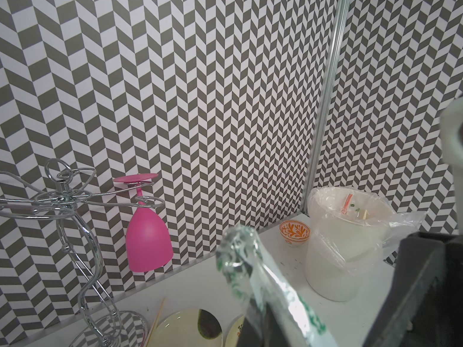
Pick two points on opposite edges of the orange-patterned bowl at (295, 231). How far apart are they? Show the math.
True size ~ 9.7 cm
Opposite edges: (288, 220), (303, 243)
Apparent size = sqrt((303 - 288)**2 + (243 - 220)**2) = 27 px
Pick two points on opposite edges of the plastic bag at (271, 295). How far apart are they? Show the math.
True size ~ 1.8 cm
Opposite edges: (245, 315), (289, 283)
Apparent size = sqrt((289 - 245)**2 + (315 - 283)**2) = 54 px
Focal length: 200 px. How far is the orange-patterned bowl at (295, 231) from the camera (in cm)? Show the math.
Distance from the camera = focal length * true size / apparent size = 200 * 9.7 / 27 = 71.9 cm
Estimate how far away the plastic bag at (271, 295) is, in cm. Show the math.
Distance from the camera = focal length * true size / apparent size = 200 * 1.8 / 54 = 6.7 cm
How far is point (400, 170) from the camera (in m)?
0.63
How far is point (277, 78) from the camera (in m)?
0.59
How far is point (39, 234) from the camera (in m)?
0.38
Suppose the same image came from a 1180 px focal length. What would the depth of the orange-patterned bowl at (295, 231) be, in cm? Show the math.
Distance from the camera = focal length * true size / apparent size = 1180 * 9.7 / 27 = 423.9 cm
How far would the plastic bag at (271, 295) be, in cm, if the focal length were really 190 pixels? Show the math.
Distance from the camera = focal length * true size / apparent size = 190 * 1.8 / 54 = 6.3 cm
